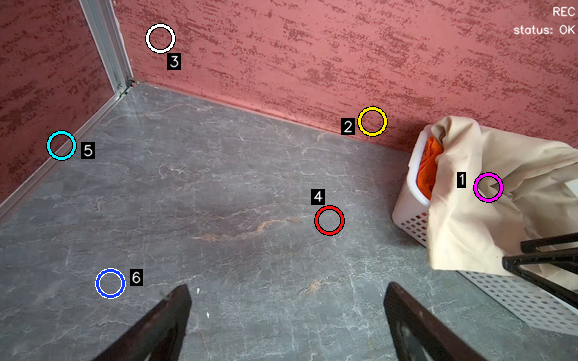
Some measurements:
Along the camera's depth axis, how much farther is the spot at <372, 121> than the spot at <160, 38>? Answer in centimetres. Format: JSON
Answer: {"result_cm": 11.7}
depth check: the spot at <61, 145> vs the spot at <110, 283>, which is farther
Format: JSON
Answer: {"result": "spot at <61, 145>"}
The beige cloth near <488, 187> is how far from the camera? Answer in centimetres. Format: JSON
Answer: {"result_cm": 39.0}
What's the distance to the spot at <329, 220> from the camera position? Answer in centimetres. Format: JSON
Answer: {"result_cm": 36.6}
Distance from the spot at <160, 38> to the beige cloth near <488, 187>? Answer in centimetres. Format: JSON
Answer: {"result_cm": 70.4}
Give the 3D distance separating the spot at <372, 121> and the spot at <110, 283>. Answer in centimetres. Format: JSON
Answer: {"result_cm": 57.8}
